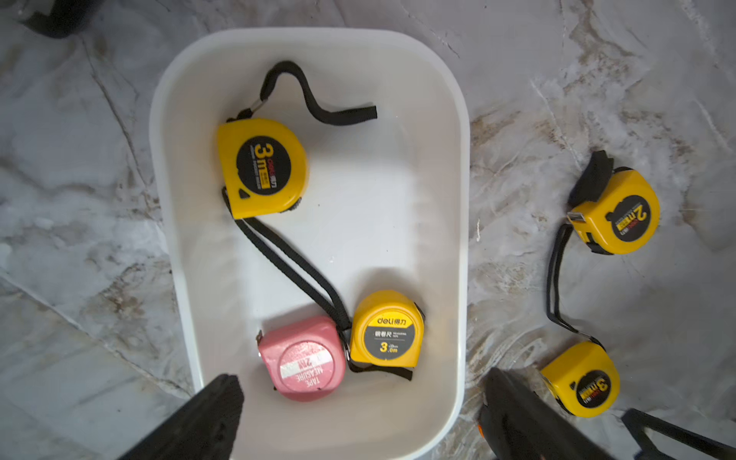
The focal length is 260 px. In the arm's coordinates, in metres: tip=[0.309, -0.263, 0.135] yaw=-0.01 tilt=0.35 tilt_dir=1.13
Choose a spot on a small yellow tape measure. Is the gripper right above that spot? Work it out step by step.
Small yellow tape measure: pixel (386, 328)
Going straight down, the gripper lands at: (342, 281)
Gap right in the picture ≈ 0.031 m
Gap up in the picture ≈ -0.027 m
Picture right, in the arm's axes = (cos(yaw), sin(yaw)) = (cos(-0.01), sin(-0.01)) = (1.000, -0.010)
Picture up, in the arm's axes = (-sin(yaw), cos(yaw)) = (0.010, 1.000)
Move = gap right * picture right + gap up * picture up = 0.031 * (1.000, -0.010) + (-0.027) * (0.010, 1.000) = (0.031, -0.027) m
New position = tip + move = (0.309, -0.263) + (0.031, -0.027) = (0.340, -0.290) m
Distance to move = sqrt(0.031^2 + (-0.027)^2) = 0.041 m
Lined up (within 0.02 m)? 0.041 >= 0.02, so no
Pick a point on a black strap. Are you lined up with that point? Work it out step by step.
Black strap: pixel (286, 266)
Going straight down, the gripper lands at: (342, 281)
Gap right in the picture ≈ -0.043 m
Gap up in the picture ≈ 0.015 m
Picture right, in the arm's axes = (cos(yaw), sin(yaw)) = (cos(-0.01), sin(-0.01)) = (1.000, -0.010)
Picture up, in the arm's axes = (-sin(yaw), cos(yaw)) = (0.010, 1.000)
Move = gap right * picture right + gap up * picture up = -0.043 * (1.000, -0.010) + 0.015 * (0.010, 1.000) = (-0.043, 0.015) m
New position = tip + move = (0.309, -0.263) + (-0.043, 0.015) = (0.266, -0.248) m
Distance to move = sqrt((-0.043)^2 + 0.015^2) = 0.046 m
Lined up (within 0.02 m)? 0.046 >= 0.02, so no
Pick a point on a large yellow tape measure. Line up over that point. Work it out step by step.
Large yellow tape measure: pixel (262, 167)
Going straight down, the gripper lands at: (342, 281)
Gap right in the picture ≈ -0.052 m
Gap up in the picture ≈ 0.082 m
Picture right, in the arm's axes = (cos(yaw), sin(yaw)) = (cos(-0.01), sin(-0.01)) = (1.000, -0.010)
Picture up, in the arm's axes = (-sin(yaw), cos(yaw)) = (0.010, 1.000)
Move = gap right * picture right + gap up * picture up = -0.052 * (1.000, -0.010) + 0.082 * (0.010, 1.000) = (-0.051, 0.083) m
New position = tip + move = (0.309, -0.263) + (-0.051, 0.083) = (0.258, -0.180) m
Distance to move = sqrt((-0.051)^2 + 0.083^2) = 0.097 m
Already lined up (within 0.02 m)? 0.097 >= 0.02, so no
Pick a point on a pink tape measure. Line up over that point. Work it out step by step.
Pink tape measure: pixel (303, 364)
Going straight down, the gripper lands at: (342, 281)
Gap right in the picture ≈ -0.031 m
Gap up in the picture ≈ -0.054 m
Picture right, in the arm's axes = (cos(yaw), sin(yaw)) = (cos(-0.01), sin(-0.01)) = (1.000, -0.010)
Picture up, in the arm's axes = (-sin(yaw), cos(yaw)) = (0.010, 1.000)
Move = gap right * picture right + gap up * picture up = -0.031 * (1.000, -0.010) + (-0.054) * (0.010, 1.000) = (-0.032, -0.054) m
New position = tip + move = (0.309, -0.263) + (-0.032, -0.054) = (0.277, -0.317) m
Distance to move = sqrt((-0.032)^2 + (-0.054)^2) = 0.063 m
Already lined up (within 0.02 m)? 0.063 >= 0.02, so no
